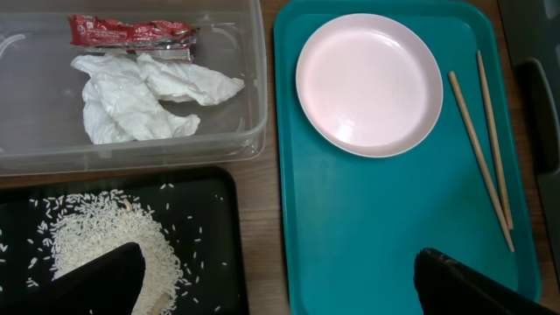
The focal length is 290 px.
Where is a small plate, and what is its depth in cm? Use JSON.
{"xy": [370, 87], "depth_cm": 36.8}
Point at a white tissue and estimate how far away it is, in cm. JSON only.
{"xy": [181, 81], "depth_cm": 29.8}
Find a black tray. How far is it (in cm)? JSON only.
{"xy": [201, 197], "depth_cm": 32.4}
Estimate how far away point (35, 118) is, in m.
0.317
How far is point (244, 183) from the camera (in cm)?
33.4
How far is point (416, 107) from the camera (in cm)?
36.7
